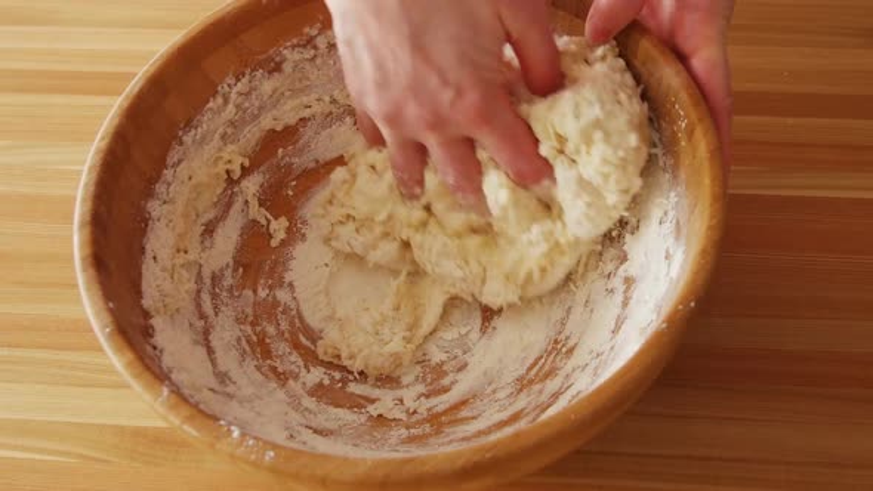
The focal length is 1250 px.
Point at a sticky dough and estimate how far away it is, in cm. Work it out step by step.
Pixel: (515, 224)
Opposite edges: (323, 327), (645, 108)
Apparent size = sqrt((645 - 323)^2 + (327 - 108)^2) = 389 px
Actual size: about 18.0 cm
Depth = focal length * actual size / apparent size = 1250 * 18.0 / 389 = 57.8 cm
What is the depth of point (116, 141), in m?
0.54
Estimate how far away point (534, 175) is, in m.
0.56
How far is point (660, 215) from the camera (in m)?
0.54
